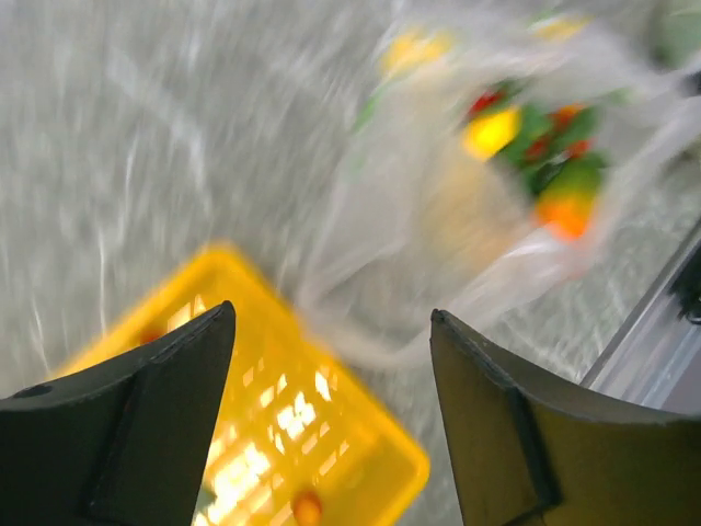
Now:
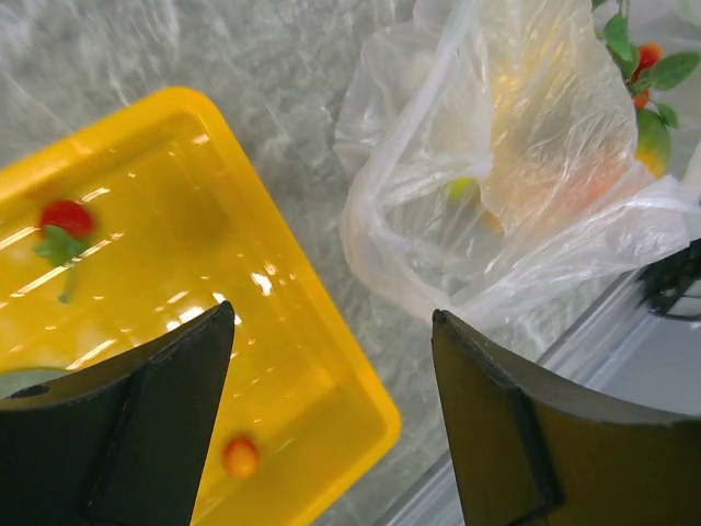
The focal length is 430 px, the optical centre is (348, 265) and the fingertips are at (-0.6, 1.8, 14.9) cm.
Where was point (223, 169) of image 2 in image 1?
[249, 294]
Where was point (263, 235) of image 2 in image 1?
[281, 335]
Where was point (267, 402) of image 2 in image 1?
[322, 464]
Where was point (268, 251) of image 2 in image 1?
[289, 346]
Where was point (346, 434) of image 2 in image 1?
[386, 480]
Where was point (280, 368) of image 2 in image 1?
[327, 434]
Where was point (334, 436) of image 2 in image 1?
[378, 484]
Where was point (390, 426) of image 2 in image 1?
[419, 466]
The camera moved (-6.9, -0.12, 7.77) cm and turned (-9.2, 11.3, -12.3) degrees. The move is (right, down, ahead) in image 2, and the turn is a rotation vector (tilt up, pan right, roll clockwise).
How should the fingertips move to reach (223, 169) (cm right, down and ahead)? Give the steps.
Same point in image 1: (249, 294)
Lens distortion: small
Without the rotation = (249, 294) rotated by (9.2, -11.3, 12.3) degrees = (157, 192)
Disparity in x = 157 - 223 = -66 px
Pixels from centre = 157 - 348 = -191 px
Depth = (focal length · move right - pixels from centre · move ahead) / disparity = (430 · (-6.9) - (-191) · 7.77) / (-66) = (-2967 - (-1484.07)) / (-66) = -1482.93 / (-66) = 22.5 cm
Right of the camera = (x - centre x) · depth / focal length = (223 - 348) · 22.5 / 430 = -6.5 cm
Down from the camera = (y - centre y) · depth / focal length = (169 - 265) · 22.5 / 430 = -5.0 cm
Offset = (right, down, depth) - fingertips = (-6.5, -5.0, 22.5) - (-0.6, 1.8, 14.9) = (-5.9, -6.8, 7.6) cm
Between the fingers? no
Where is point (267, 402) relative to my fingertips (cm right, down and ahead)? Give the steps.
Same point in image 1: (322, 464)
Lens distortion: small
Without the rotation = (322, 464) rotated by (9.2, -11.3, 12.3) degrees = (205, 373)
Disparity in x = 205 - 267 = -62 px
Pixels from centre = 205 - 348 = -143 px
Depth = (focal length · move right - pixels from centre · move ahead) / disparity = (430 · (-6.9) - (-143) · 7.77) / (-62) = (-2967 - (-1111.11)) / (-62) = -1855.89 / (-62) = 29.9 cm
Right of the camera = (x - centre x) · depth / focal length = (267 - 348) · 29.9 / 430 = -5.6 cm
Down from the camera = (y - centre y) · depth / focal length = (402 - 265) · 29.9 / 430 = 9.5 cm
Offset = (right, down, depth) - fingertips = (-5.6, 9.5, 29.9) - (-0.6, 1.8, 14.9) = (-5.0, 7.7, 15.0) cm
Between the fingers? no
